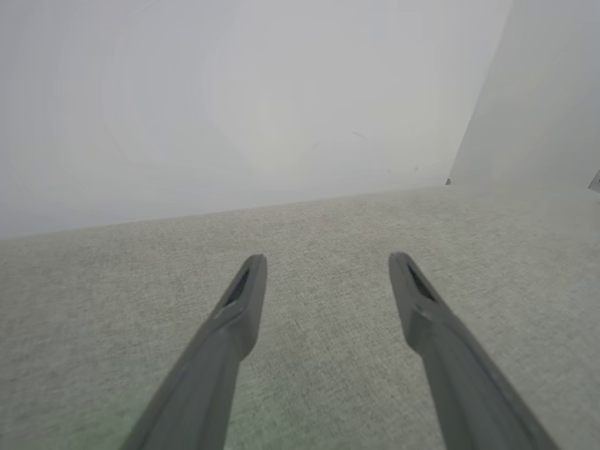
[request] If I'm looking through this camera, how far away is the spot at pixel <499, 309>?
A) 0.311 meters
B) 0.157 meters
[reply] B) 0.157 meters
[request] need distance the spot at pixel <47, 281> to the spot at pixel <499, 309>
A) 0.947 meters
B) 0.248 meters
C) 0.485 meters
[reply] B) 0.248 meters
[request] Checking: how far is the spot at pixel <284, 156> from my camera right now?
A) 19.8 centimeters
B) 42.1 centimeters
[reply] B) 42.1 centimeters
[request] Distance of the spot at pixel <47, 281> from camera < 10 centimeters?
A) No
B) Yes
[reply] A) No
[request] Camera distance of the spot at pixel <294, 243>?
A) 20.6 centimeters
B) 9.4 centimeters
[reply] A) 20.6 centimeters
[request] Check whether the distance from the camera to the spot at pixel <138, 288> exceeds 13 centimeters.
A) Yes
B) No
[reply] A) Yes
